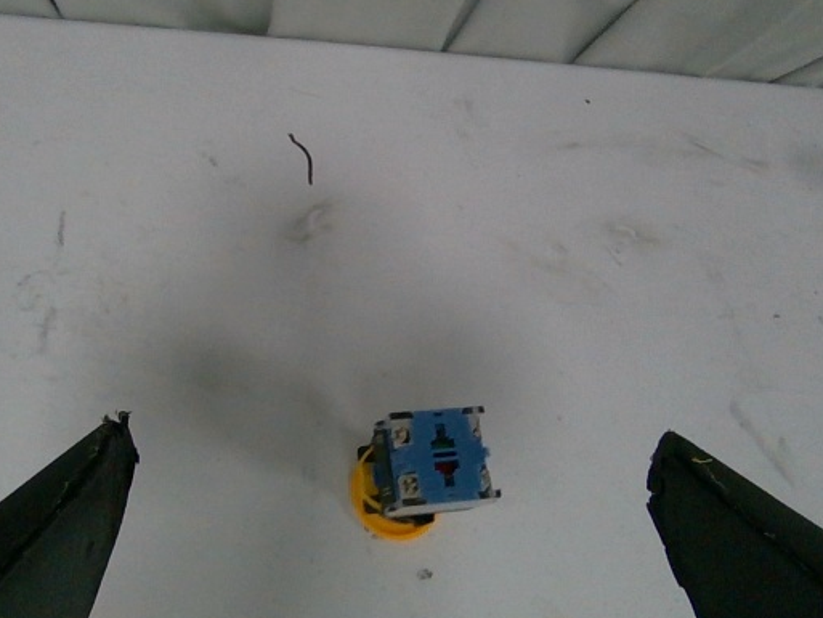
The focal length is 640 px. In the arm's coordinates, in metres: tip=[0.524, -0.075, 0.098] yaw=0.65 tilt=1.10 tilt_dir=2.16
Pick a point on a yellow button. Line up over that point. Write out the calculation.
Yellow button: pixel (432, 469)
Where the gripper would land: (287, 586)
Error right in the picture ≈ 0.037 m
Error up in the picture ≈ 0.024 m
Picture right, in the arm's axes = (cos(yaw), sin(yaw)) = (cos(0.65), sin(0.65)) = (0.796, 0.605)
Picture up, in the arm's axes = (-sin(yaw), cos(yaw)) = (-0.605, 0.796)
Move = error right × picture right + error up × picture up = 0.037 × (0.796, 0.605) + 0.024 × (-0.605, 0.796) = (0.015, 0.041) m
Target = tip + move = (0.524, -0.075) + (0.015, 0.041) = (0.539, -0.034) m
Length of the move = √(0.015² + 0.041²) = 0.044 m
Lined up to begin with (within 0.02 m)? 0.044 ≥ 0.02, so no
